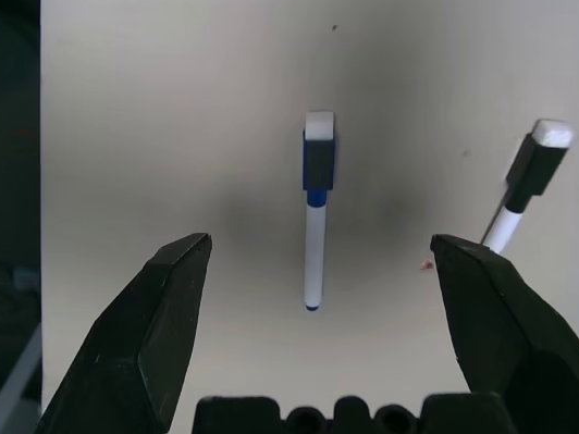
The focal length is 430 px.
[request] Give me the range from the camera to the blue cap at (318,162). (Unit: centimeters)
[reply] 17.0
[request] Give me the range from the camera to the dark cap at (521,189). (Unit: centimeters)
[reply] 17.9
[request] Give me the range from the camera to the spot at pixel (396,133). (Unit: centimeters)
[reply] 16.8
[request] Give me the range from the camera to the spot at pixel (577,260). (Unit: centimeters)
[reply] 20.7
